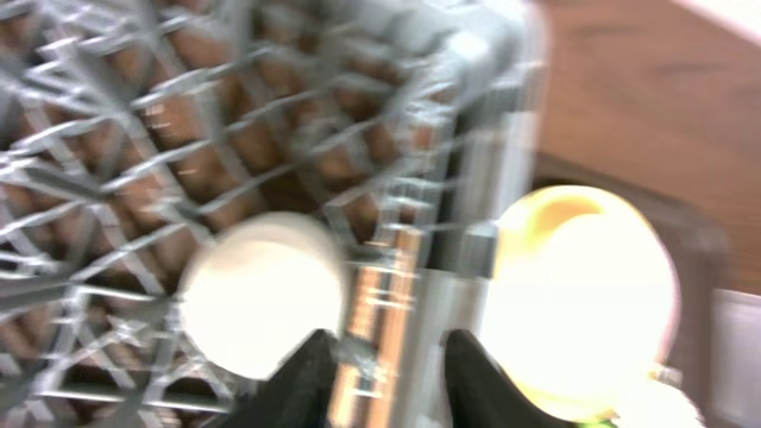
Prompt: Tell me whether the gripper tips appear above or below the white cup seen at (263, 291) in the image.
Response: Below.

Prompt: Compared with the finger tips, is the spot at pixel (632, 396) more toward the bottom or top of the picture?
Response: Bottom.

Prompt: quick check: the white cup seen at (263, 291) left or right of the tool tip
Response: Left.

